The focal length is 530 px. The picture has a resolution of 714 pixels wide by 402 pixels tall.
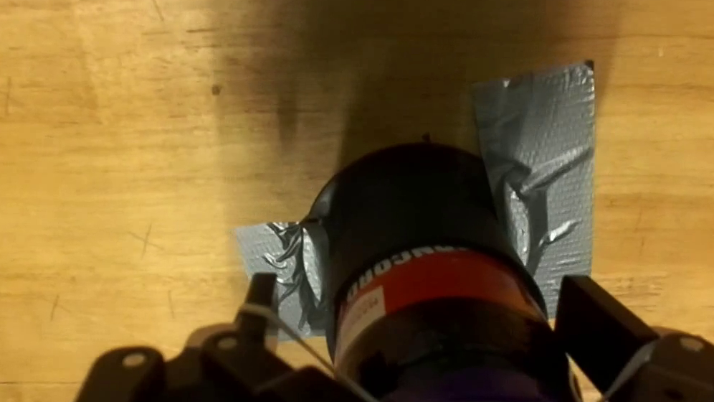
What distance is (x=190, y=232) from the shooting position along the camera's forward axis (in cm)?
25.3

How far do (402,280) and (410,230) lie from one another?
1.06 inches

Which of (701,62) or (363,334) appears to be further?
(701,62)

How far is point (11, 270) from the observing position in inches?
10.23

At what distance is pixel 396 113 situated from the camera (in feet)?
0.76

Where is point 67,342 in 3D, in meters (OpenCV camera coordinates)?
(-0.161, 0.079, 0.280)

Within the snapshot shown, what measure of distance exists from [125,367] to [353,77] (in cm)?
15.8

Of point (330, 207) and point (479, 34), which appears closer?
point (479, 34)

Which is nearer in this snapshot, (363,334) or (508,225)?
(363,334)

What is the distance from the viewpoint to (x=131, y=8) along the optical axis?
8.28 inches

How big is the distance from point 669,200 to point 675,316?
0.07 m

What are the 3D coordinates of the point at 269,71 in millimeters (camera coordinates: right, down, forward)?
(-37, -55, 223)

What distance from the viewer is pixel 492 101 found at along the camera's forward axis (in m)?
0.23

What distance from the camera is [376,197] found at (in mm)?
216

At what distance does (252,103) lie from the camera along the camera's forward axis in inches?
8.98

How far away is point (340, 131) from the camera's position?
235 millimetres

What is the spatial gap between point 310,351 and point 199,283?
6.9cm

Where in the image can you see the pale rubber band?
[302,345]
